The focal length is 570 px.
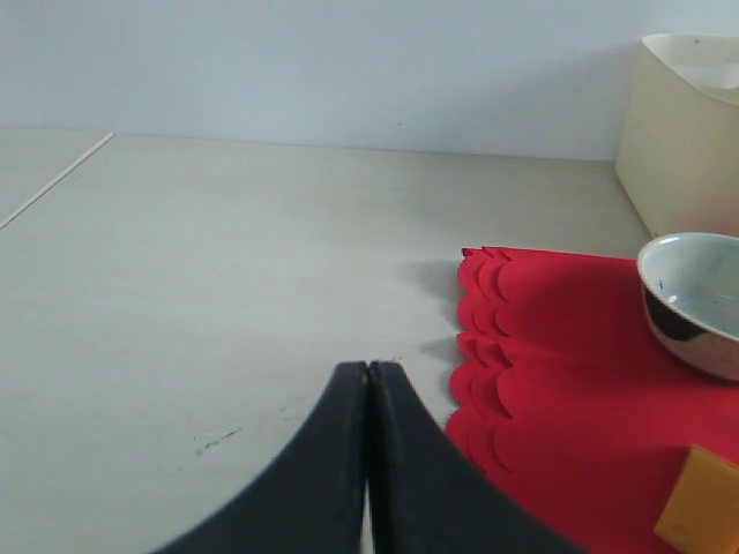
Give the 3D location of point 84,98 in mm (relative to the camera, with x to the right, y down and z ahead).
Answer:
(-328, -178, 667)

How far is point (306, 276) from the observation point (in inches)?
17.89

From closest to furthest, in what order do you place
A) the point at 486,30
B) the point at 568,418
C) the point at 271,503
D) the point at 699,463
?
the point at 271,503 → the point at 699,463 → the point at 568,418 → the point at 486,30

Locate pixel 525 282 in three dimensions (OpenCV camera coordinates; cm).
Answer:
(12.3, 2.4, 44.1)

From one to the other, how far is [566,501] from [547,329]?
0.437ft

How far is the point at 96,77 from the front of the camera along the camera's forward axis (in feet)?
2.14

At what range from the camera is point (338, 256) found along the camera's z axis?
0.48 m

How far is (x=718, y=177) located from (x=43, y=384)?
491 millimetres

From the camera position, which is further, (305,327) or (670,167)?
(670,167)

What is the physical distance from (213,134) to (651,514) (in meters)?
0.58

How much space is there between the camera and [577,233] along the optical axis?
522mm

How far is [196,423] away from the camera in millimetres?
330

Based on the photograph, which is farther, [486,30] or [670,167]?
[486,30]

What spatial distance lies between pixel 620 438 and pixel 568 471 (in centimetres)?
4.2

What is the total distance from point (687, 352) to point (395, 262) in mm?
219

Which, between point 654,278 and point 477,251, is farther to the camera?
point 477,251

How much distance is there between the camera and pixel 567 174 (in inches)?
24.77

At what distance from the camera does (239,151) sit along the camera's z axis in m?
0.66

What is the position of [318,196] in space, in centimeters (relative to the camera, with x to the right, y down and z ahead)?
(-5.0, -5.5, 57.1)

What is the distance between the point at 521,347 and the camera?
380mm

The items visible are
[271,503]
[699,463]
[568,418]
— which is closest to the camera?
[271,503]

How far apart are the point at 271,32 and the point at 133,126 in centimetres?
21.0

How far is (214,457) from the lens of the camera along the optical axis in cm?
31.0
